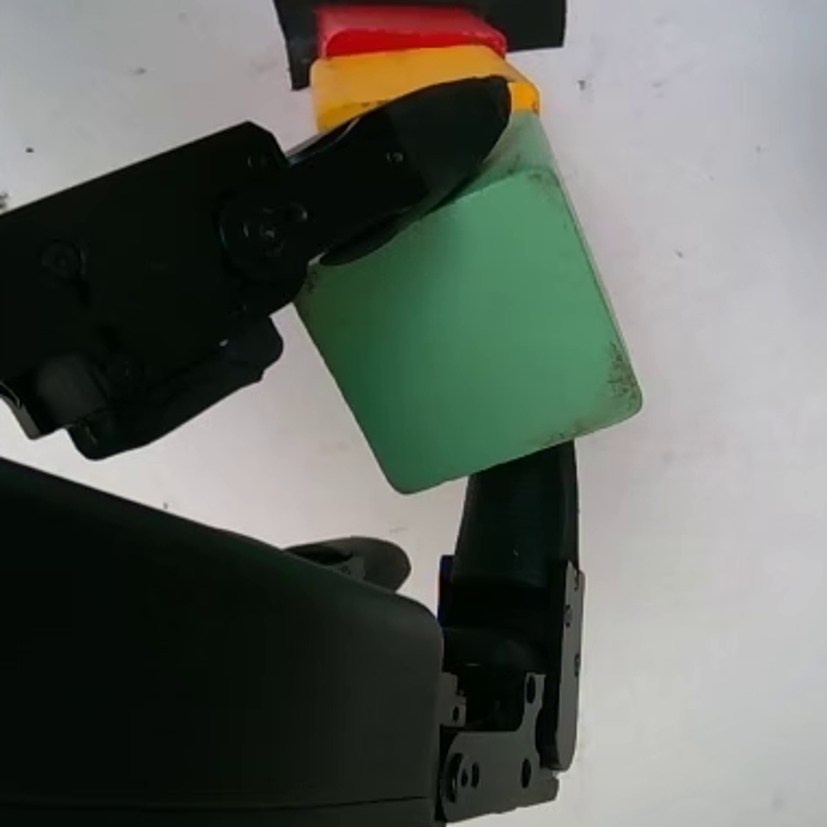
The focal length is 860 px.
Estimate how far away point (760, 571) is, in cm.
39.4
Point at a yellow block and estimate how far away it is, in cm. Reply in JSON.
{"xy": [353, 85], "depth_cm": 20.5}
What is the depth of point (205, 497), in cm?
34.9
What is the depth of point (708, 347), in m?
0.330
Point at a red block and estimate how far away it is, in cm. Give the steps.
Pixel: (347, 27)
Edge pixels: (318, 31), (499, 31)
Span in pixels = 499 - 318 = 181 px
True span ≈ 4.7 cm
Depth = focal length × true span / span in pixels = 860 × 4.7 / 181 = 22.3 cm
